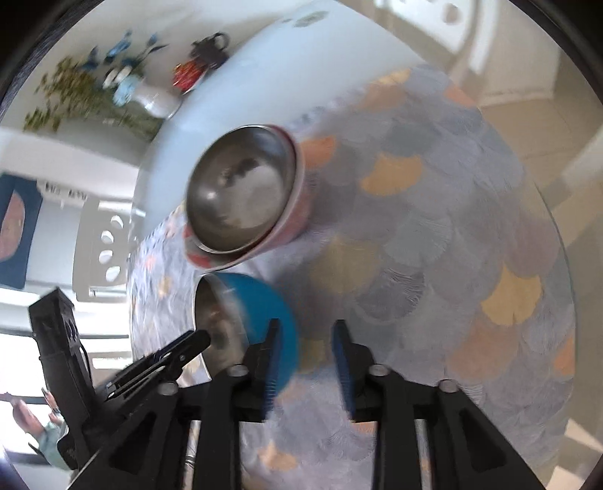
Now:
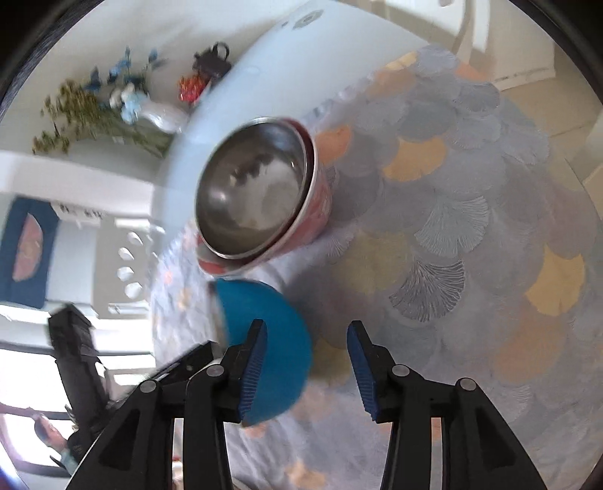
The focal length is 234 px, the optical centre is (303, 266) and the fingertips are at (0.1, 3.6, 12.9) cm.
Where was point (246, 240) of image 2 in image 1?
[231, 237]
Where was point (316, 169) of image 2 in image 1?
[298, 177]
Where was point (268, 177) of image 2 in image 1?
[254, 180]
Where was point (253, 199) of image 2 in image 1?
[239, 199]
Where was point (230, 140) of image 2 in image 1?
[222, 140]
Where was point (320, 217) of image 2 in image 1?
[300, 220]
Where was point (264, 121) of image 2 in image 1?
[254, 125]
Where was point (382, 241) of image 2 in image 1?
[354, 248]
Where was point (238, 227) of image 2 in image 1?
[224, 224]
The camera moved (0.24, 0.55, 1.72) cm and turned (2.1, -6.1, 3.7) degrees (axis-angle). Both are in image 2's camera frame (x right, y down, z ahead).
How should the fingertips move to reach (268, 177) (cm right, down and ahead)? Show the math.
Same point in image 1: (254, 180)
Lens distortion: too large to triangulate
Estimated depth ≈ 19.6 cm
Right of the camera ≈ -3.2 cm
Down from the camera ≈ -7.9 cm
Offset = (right, down, depth) - fingertips = (-3.2, -7.9, 19.6) - (0.1, 3.6, 12.9) = (-3.3, -11.5, 6.7) cm
Between the fingers? no
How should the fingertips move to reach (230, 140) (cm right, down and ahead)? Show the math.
Same point in image 1: (222, 140)
Lens distortion: noticeable, but triangulation still works here
Without the rotation = (222, 140) rotated by (-2.1, 6.1, -3.7) degrees = (243, 159)
Shift in y = 159 - 140 = 19 px
Pixels from centre = 159 - 266 = -107 px
Depth = (focal length · move down - pixels from centre · move ahead) / shift = (234 · 0.55 - (-107) · 1.72) / 19 = (128.7 - (-184.04)) / 19 = 312.74 / 19 = 16.5 cm
Right of the camera ≈ -6.0 cm
Down from the camera ≈ -10.4 cm
Offset = (right, down, depth) - fingertips = (-6.0, -10.4, 16.5) - (0.1, 3.6, 12.9) = (-6.1, -14.0, 3.6) cm
Between the fingers? no
